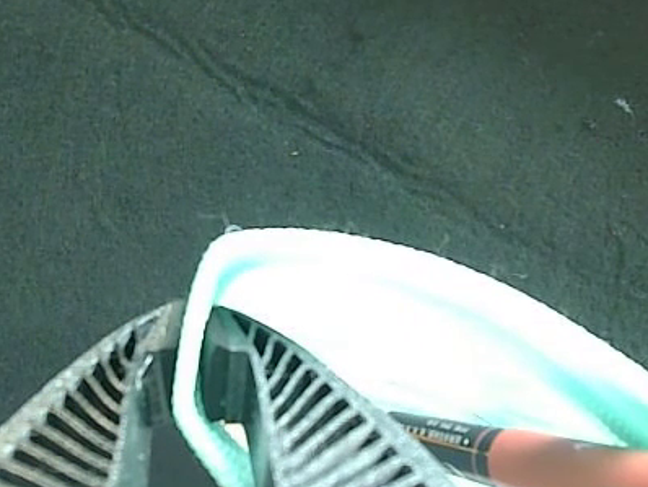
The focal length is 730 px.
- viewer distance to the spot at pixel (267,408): 10.5 cm
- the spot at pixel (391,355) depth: 16.6 cm
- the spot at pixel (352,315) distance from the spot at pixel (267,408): 6.2 cm
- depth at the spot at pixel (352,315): 16.5 cm
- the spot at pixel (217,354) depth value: 12.0 cm
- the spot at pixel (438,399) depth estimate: 16.6 cm
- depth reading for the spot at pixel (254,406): 11.0 cm
